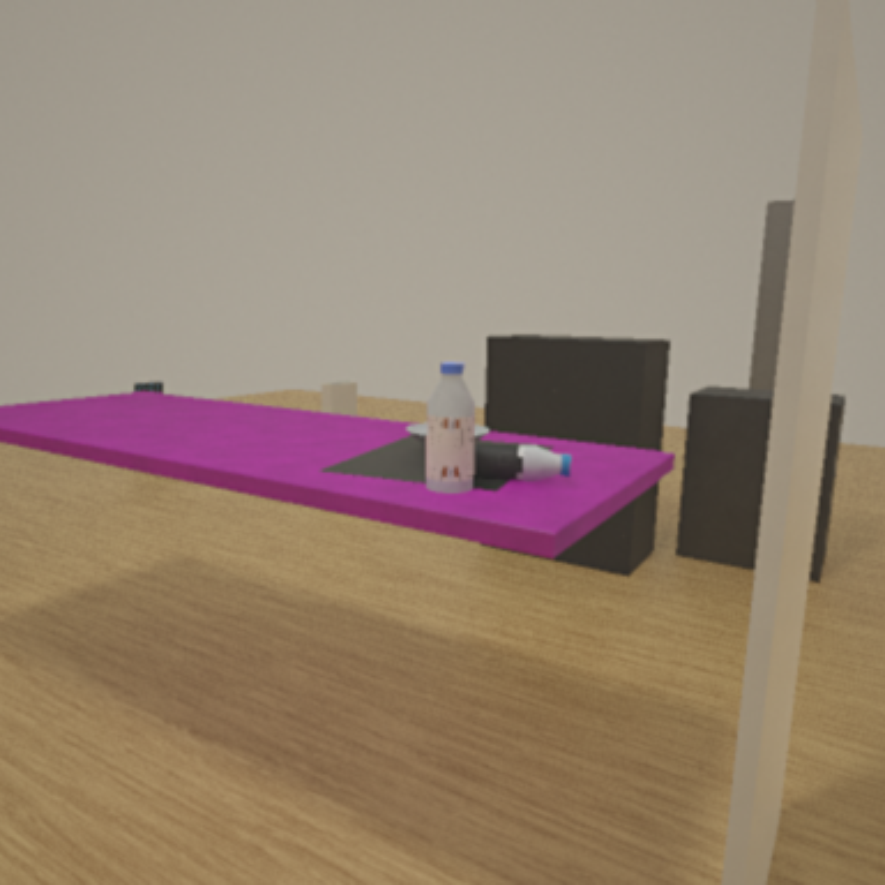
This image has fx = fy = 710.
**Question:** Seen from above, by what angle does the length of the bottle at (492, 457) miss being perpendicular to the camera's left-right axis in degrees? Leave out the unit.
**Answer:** 81

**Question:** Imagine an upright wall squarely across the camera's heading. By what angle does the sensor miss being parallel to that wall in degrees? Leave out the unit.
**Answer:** 11

